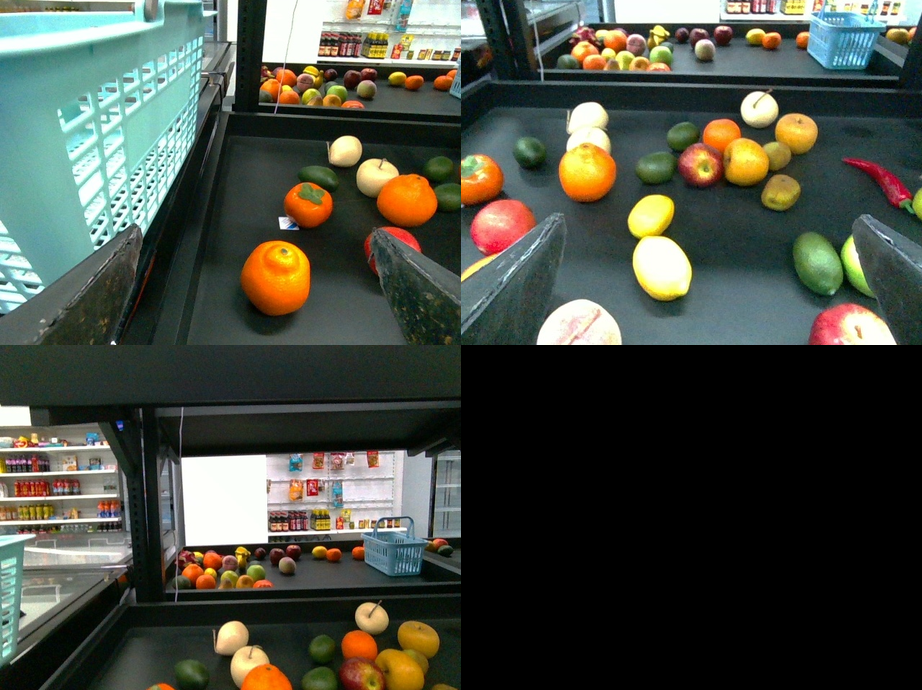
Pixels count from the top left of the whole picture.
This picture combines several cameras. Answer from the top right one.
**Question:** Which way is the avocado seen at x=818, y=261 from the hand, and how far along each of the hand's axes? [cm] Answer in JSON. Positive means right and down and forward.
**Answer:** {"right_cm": 18, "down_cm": 28, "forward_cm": 23}

